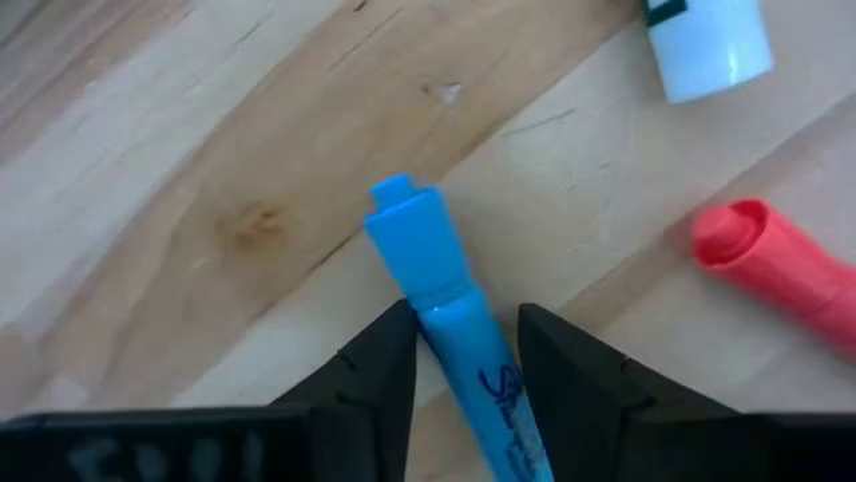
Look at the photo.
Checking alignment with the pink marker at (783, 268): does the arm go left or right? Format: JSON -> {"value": "right"}
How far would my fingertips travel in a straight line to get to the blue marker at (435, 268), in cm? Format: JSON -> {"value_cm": 2.1}
